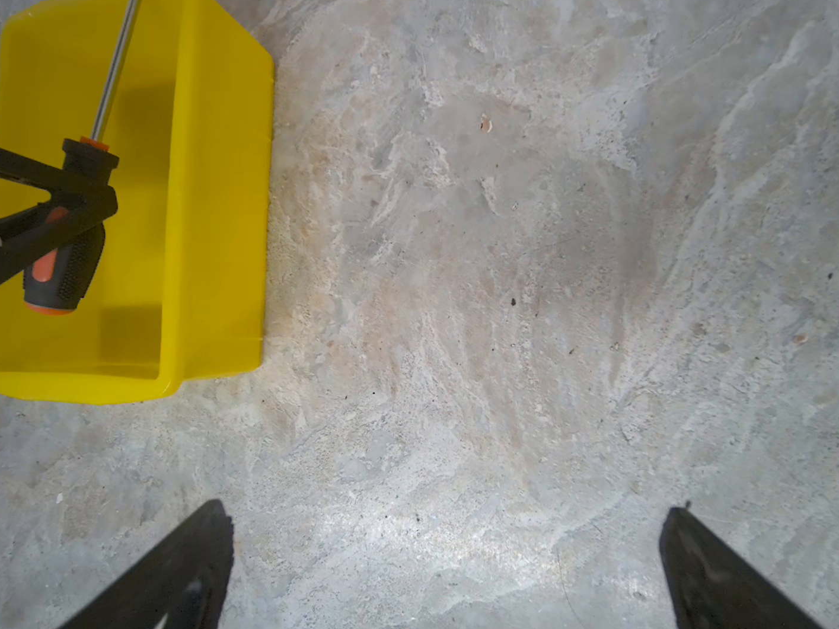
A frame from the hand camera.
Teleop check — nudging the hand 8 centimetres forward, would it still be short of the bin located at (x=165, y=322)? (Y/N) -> Y.
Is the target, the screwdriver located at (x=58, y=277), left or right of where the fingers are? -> Left.
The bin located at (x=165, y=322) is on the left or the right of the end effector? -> Left.
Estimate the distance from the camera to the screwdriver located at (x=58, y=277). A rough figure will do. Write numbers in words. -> Twenty-five centimetres.
